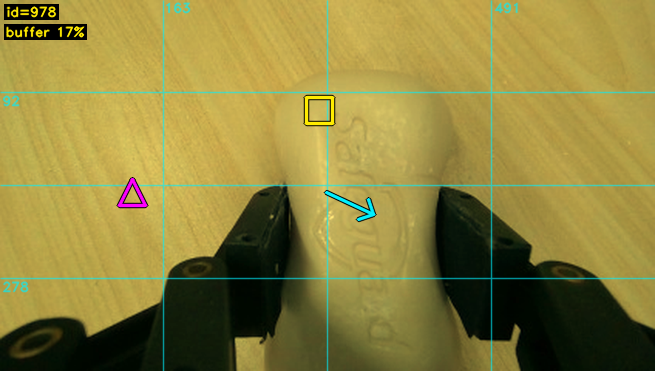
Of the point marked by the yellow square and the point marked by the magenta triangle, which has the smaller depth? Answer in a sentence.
When the point marked by the yellow square and the point marked by the magenta triangle are compared by distance to the camera, the closer is the point marked by the yellow square.
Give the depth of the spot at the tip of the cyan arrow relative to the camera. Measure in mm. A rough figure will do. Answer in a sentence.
The photo places the spot at the tip of the cyan arrow at a depth of 72 mm.
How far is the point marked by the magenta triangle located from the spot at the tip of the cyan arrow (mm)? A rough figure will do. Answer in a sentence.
Between the point marked by the magenta triangle and the spot at the tip of the cyan arrow, the distance is 87 mm.
